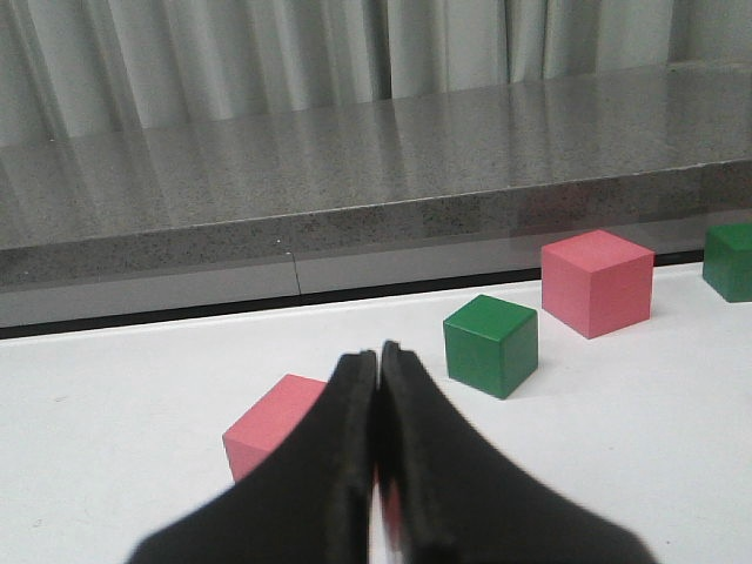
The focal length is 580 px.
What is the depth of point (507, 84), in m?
1.014
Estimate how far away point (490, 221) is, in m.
0.521
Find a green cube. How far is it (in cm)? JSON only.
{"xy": [489, 334], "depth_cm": 39.2}
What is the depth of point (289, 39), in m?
1.040
